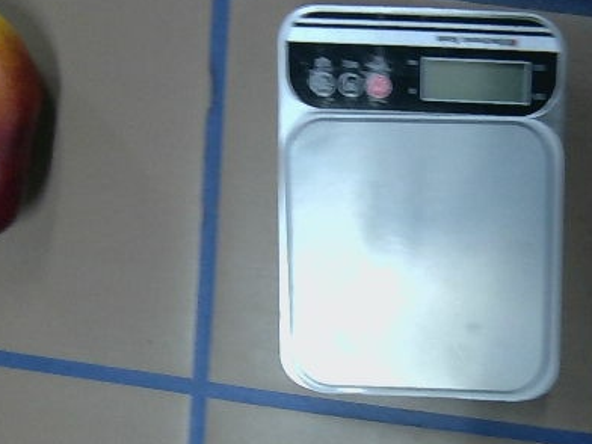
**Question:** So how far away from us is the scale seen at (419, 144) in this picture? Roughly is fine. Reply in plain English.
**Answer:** Roughly 368 mm.

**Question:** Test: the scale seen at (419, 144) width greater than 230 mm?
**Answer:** no

